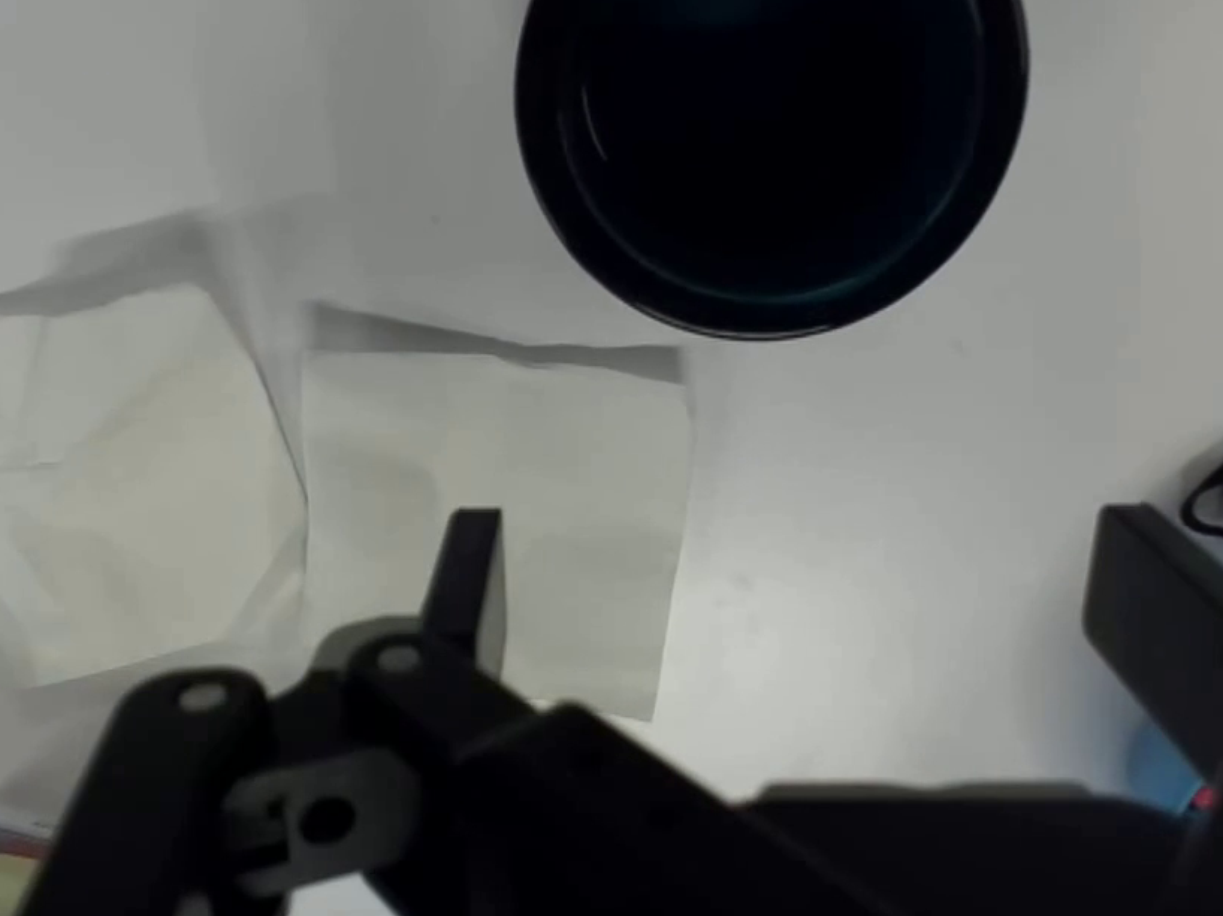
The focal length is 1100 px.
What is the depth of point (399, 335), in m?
0.335
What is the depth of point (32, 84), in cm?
30.7
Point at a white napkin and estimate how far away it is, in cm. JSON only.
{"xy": [69, 434], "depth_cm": 34.0}
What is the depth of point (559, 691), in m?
0.380
